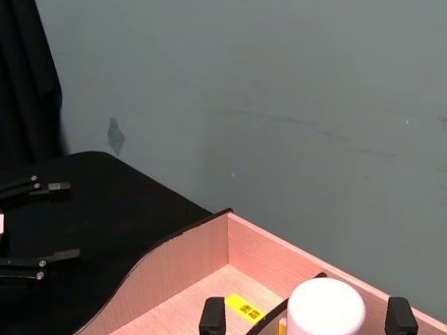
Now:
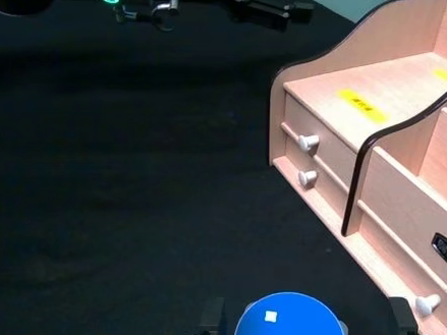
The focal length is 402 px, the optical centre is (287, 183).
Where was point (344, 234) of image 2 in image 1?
out of view
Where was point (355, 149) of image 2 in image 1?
out of view
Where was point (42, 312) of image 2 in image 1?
out of view
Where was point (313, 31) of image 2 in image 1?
[130, 214]
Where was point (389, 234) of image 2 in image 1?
out of view
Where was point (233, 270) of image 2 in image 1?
out of view
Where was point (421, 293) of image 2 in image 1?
out of view
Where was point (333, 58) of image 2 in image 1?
[98, 326]
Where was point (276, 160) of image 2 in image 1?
out of view
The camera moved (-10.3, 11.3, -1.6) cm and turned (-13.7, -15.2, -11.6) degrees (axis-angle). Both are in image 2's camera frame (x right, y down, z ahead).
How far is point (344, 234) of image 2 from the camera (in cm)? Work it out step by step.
Same point in image 1: out of view, so can't triangulate
Estimated depth ≈ 30.4 cm
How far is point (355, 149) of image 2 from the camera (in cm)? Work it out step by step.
Same point in image 1: out of view, so can't triangulate
Estimated depth ≈ 26.7 cm
